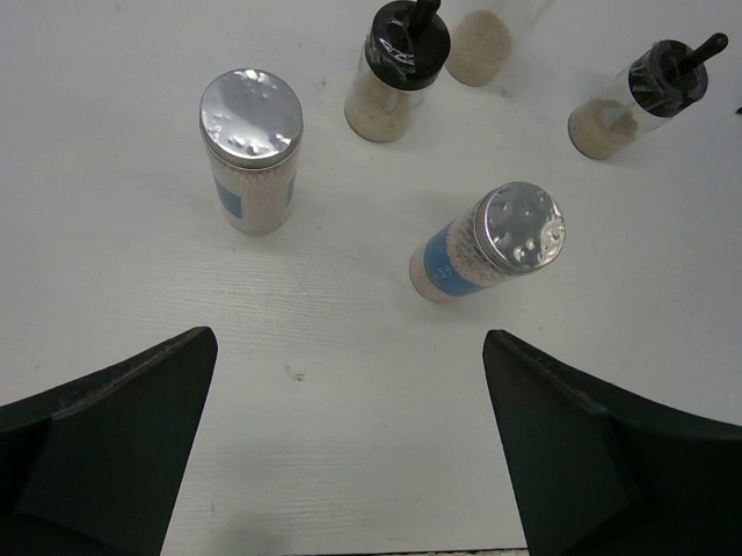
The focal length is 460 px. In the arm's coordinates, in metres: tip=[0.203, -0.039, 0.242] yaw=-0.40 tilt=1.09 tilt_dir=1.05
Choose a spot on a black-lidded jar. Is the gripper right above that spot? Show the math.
Black-lidded jar: pixel (408, 41)
Spot straight below the gripper: (294, 358)
Gap right in the picture ≈ 0.064 m
Gap up in the picture ≈ 0.221 m
Picture right, in the arm's axes = (cos(yaw), sin(yaw)) = (cos(-0.40), sin(-0.40)) = (0.921, -0.389)
Picture up, in the arm's axes = (-sin(yaw), cos(yaw)) = (0.389, 0.921)
Move = gap right × picture right + gap up × picture up = 0.064 × (0.921, -0.389) + 0.221 × (0.389, 0.921) = (0.145, 0.179) m
Goal = tip + move = (0.203, -0.039) + (0.145, 0.179) = (0.348, 0.140) m
Length of the move = √(0.145² + 0.179²) = 0.230 m
Lined up (within 0.02 m)? 0.230 ≥ 0.02, so no
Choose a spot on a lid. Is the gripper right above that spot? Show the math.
Lid: pixel (251, 109)
Spot straight below the gripper: (294, 358)
Gap right in the picture ≈ -0.040 m
Gap up in the picture ≈ 0.130 m
Picture right, in the arm's axes = (cos(yaw), sin(yaw)) = (cos(-0.40), sin(-0.40)) = (0.921, -0.389)
Picture up, in the arm's axes = (-sin(yaw), cos(yaw)) = (0.389, 0.921)
Move = gap right × picture right + gap up × picture up = -0.040 × (0.921, -0.389) + 0.130 × (0.389, 0.921) = (0.014, 0.135) m
Goal = tip + move = (0.203, -0.039) + (0.014, 0.135) = (0.217, 0.096) m
Length of the move = √(0.014² + 0.135²) = 0.136 m
Lined up (within 0.02 m)? 0.136 ≥ 0.02, so no
